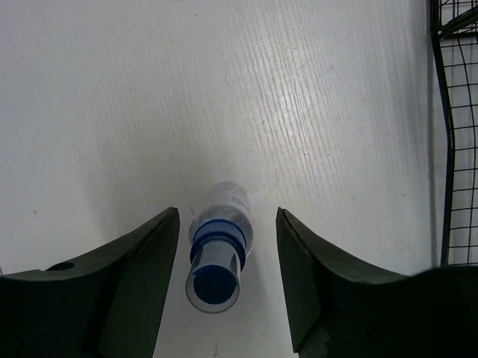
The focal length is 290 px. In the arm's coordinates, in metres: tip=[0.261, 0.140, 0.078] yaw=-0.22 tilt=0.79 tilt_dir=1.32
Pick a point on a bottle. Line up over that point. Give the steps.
Bottle: at (221, 236)
Spot straight below the gripper: (226, 215)
Offset right in the picture ≈ -0.002 m
Offset up in the picture ≈ 0.000 m
Picture right, in the arm's axes = (cos(yaw), sin(yaw)) = (cos(-0.22), sin(-0.22)) = (0.976, -0.218)
Picture up, in the arm's axes = (-sin(yaw), cos(yaw)) = (0.218, 0.976)
Move = offset right × picture right + offset up × picture up = -0.002 × (0.976, -0.218) + 0.000 × (0.218, 0.976) = (-0.002, 0.000) m
Goal = tip + move = (0.261, 0.140) + (-0.002, 0.000) = (0.259, 0.140) m
Distance to move = √((-0.002)² + 0.000²) = 0.002 m
Lined up to begin with (within 0.02 m)? 0.002 < 0.02, so yes
